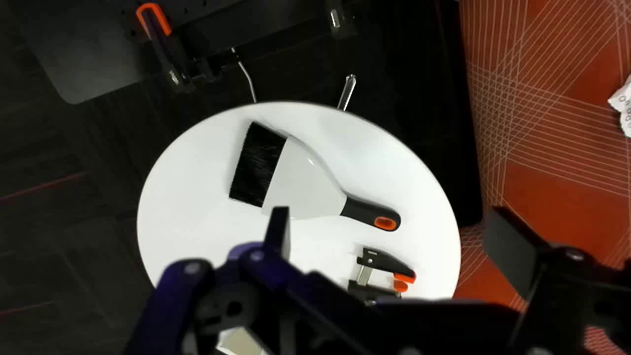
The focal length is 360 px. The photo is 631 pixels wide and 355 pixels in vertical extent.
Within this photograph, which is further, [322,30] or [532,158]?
[322,30]

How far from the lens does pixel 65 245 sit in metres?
1.68

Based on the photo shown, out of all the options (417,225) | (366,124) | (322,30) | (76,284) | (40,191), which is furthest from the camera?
(76,284)

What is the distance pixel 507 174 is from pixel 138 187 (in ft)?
4.52

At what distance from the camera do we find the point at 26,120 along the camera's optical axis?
1.44m

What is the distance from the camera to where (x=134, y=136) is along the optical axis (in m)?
1.43

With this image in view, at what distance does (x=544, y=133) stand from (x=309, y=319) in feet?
3.06

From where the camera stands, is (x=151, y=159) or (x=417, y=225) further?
(x=151, y=159)

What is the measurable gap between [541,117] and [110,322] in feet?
6.92

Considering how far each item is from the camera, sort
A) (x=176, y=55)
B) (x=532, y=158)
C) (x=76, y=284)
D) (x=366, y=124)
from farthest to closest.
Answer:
(x=76, y=284), (x=532, y=158), (x=366, y=124), (x=176, y=55)

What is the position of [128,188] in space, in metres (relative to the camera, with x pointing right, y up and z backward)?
(-0.804, -0.040, -1.526)

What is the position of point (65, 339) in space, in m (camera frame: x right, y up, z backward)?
(-1.380, -0.877, -1.973)

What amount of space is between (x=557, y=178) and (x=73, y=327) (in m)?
2.29

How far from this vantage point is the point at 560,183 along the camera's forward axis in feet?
2.89

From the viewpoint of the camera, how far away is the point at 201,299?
97 millimetres

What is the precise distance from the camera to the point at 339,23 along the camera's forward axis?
0.49 m

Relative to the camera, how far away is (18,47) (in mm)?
1321

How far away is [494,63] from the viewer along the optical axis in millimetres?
821

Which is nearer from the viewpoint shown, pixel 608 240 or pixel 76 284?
pixel 608 240

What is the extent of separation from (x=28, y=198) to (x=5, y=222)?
8.22 inches

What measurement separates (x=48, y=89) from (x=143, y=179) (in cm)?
47.1

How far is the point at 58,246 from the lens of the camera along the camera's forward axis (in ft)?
5.54

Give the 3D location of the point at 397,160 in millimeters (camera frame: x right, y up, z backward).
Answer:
(127, 30, -589)
